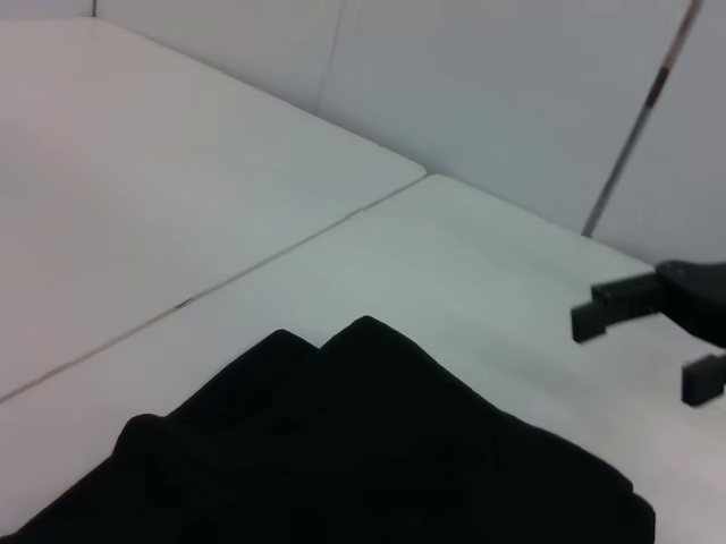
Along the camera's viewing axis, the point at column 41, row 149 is 63.7 cm out.
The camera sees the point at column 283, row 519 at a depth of 35.0 cm.
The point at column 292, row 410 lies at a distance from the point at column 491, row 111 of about 54.5 cm.
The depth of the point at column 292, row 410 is 41.3 cm.
